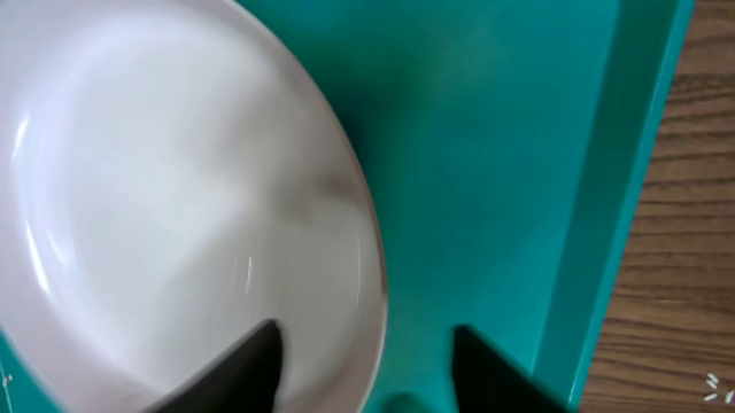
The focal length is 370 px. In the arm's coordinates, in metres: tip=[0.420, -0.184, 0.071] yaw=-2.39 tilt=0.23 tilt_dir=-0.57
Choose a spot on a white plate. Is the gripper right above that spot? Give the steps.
White plate: pixel (190, 228)
Spot straight below the gripper: (374, 255)
Gap right in the picture: about -0.080 m
Gap up in the picture: about 0.008 m
Picture right, in the arm's axes = (cos(yaw), sin(yaw)) = (cos(-2.39), sin(-2.39)) = (-0.731, -0.683)
Picture up, in the arm's axes = (-sin(yaw), cos(yaw)) = (0.683, -0.731)
Move = gap right * picture right + gap up * picture up = -0.080 * (-0.731, -0.683) + 0.008 * (0.683, -0.731) = (0.064, 0.049) m
Goal = tip + move = (0.420, -0.184) + (0.064, 0.049) = (0.484, -0.135) m
Length of the move = sqrt(0.064^2 + 0.049^2) = 0.081 m
Lined up (within 0.02 m)? 0.081 >= 0.02, so no
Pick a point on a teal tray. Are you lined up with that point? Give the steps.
Teal tray: pixel (496, 95)
Spot straight below the gripper: (374, 255)
Gap right in the picture: about 0.046 m
Gap up in the picture: about 0.064 m
Picture right, in the arm's axes = (cos(yaw), sin(yaw)) = (cos(-2.39), sin(-2.39)) = (-0.731, -0.683)
Picture up, in the arm's axes = (-sin(yaw), cos(yaw)) = (0.683, -0.731)
Move = gap right * picture right + gap up * picture up = 0.046 * (-0.731, -0.683) + 0.064 * (0.683, -0.731) = (0.010, -0.078) m
Goal = tip + move = (0.420, -0.184) + (0.010, -0.078) = (0.430, -0.262) m
Length of the move = sqrt(0.010^2 + (-0.078)^2) = 0.079 m
Lined up (within 0.02 m)? 0.079 >= 0.02, so no
